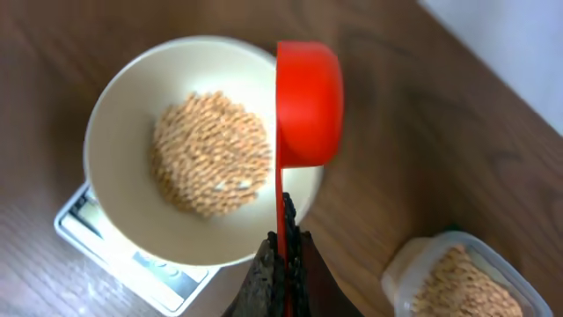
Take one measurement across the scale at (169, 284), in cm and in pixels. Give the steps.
True size ≈ 15.3 cm
Edges: (67, 201), (197, 295)
Apparent size = √((197 - 67)² + (295 - 201)²) = 160 px
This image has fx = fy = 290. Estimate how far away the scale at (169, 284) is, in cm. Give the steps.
Distance from the camera = focal length × true size / apparent size = 290 × 15.3 / 160 = 27.7 cm
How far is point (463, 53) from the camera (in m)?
0.36
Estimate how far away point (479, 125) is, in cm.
36.3
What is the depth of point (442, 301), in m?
0.28
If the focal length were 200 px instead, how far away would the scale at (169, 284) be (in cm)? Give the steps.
Distance from the camera = focal length × true size / apparent size = 200 × 15.3 / 160 = 19.1 cm
